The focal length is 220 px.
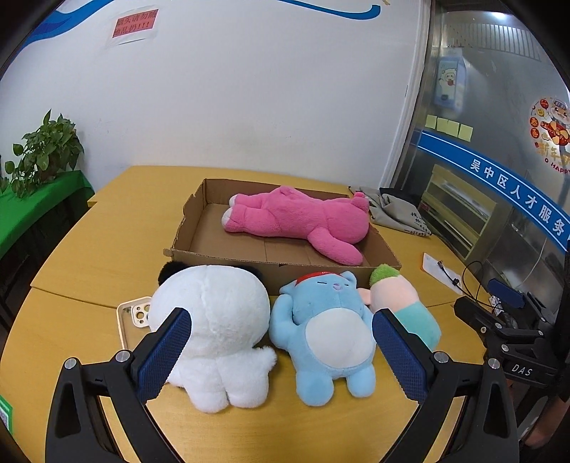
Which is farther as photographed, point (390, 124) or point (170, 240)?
point (390, 124)

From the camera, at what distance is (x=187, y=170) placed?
85.3cm

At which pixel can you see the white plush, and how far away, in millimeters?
(214,327), 225 millimeters

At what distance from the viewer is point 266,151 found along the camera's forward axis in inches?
36.85

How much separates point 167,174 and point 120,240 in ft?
1.532

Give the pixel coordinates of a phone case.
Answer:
(134,318)

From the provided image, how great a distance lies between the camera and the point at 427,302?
460mm

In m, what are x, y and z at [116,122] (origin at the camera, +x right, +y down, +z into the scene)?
(-0.772, -0.572, 0.683)

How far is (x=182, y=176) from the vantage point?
0.795 metres

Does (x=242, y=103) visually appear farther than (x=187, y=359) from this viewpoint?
Yes

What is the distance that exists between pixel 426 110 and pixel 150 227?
137.5 centimetres

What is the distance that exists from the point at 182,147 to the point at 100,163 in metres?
0.477

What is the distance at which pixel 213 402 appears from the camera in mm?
197

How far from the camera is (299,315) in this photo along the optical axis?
11.55 inches

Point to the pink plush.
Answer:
(299, 220)

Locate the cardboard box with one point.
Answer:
[285,261]

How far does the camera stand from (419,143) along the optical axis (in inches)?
37.02

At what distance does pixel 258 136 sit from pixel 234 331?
2.874 ft

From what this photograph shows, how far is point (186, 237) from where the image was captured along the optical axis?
1.377 ft

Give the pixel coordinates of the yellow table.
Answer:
[89, 256]

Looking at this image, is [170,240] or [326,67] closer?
[170,240]

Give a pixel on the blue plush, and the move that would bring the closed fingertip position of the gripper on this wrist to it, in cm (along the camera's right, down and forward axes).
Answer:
(328, 327), offset (6.1, 7.3, 13.5)

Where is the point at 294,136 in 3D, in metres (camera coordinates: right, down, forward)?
(0.062, -0.497, 0.913)
